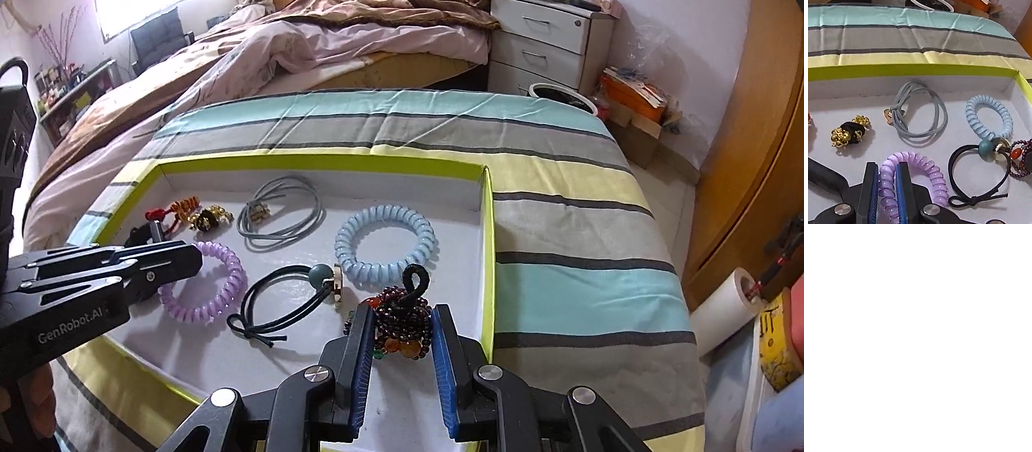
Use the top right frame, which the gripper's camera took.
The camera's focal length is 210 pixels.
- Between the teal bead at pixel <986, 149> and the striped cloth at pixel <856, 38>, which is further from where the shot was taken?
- The striped cloth
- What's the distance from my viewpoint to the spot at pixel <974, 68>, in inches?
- Around 7.7 in
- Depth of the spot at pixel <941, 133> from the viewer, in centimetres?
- Around 17.2 cm
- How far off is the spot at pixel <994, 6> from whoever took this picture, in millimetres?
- Around 1307 mm
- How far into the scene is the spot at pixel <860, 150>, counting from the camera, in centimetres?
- Around 14.1 cm
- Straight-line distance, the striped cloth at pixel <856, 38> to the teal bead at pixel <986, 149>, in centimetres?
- Around 17.7 cm
